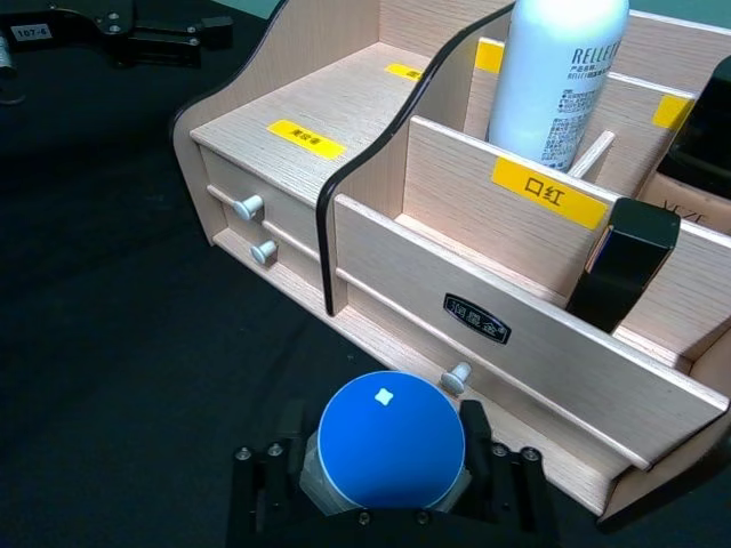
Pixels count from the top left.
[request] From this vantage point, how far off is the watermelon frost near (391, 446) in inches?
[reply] About 6.3 inches.
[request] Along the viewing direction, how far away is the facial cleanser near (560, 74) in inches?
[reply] About 6.9 inches.
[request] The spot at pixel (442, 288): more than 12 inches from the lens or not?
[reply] No.
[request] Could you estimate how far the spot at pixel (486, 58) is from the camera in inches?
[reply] About 9.4 inches.
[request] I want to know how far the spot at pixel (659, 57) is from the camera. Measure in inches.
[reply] About 9.1 inches.
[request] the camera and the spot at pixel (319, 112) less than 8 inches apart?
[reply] No.
